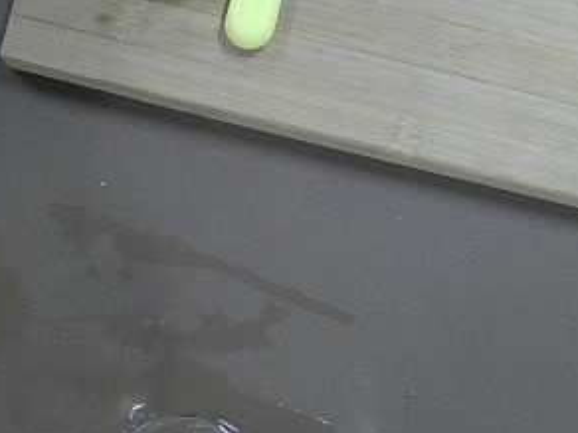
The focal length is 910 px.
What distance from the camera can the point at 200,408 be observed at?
409 millimetres

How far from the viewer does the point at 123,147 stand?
0.421 meters

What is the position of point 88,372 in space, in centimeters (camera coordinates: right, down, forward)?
(-9.1, 7.1, 40.6)

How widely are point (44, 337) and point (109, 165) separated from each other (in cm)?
8.5

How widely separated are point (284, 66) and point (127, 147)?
0.263ft

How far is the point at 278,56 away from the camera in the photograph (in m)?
0.416

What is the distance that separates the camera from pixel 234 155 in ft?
1.396

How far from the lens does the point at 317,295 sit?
1.379 ft

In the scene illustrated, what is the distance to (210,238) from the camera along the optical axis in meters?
0.419

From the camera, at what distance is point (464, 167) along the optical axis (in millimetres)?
419

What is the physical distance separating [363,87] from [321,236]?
0.226 ft

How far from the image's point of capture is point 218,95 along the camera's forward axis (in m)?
0.412

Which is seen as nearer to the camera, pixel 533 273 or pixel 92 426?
pixel 92 426

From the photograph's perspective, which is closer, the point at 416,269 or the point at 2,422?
the point at 2,422

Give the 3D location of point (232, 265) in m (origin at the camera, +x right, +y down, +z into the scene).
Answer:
(-0.026, 0.023, 0.419)

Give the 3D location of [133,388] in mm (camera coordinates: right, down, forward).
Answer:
(-70, 78, 407)

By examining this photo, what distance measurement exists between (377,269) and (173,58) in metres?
0.133

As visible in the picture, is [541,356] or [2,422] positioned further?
[541,356]

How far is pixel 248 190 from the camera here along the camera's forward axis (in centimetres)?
42.4

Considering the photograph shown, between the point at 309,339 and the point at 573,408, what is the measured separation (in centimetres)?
12.3

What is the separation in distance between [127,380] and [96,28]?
159 mm
